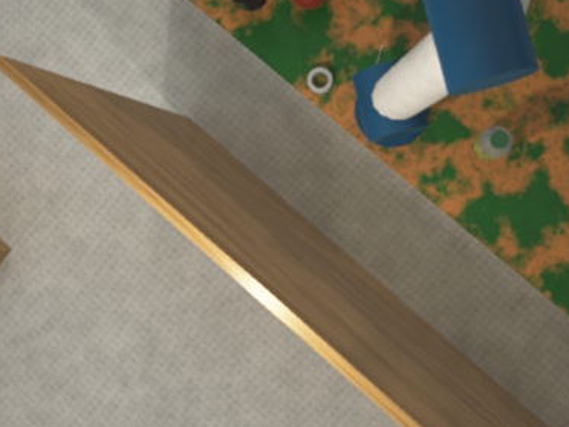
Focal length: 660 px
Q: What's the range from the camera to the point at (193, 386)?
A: 212 cm
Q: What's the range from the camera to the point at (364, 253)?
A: 200 cm
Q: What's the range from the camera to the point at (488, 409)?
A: 151 cm
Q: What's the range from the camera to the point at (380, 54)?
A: 124 cm
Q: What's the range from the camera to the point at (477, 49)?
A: 69 cm
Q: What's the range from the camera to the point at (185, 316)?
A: 211 cm
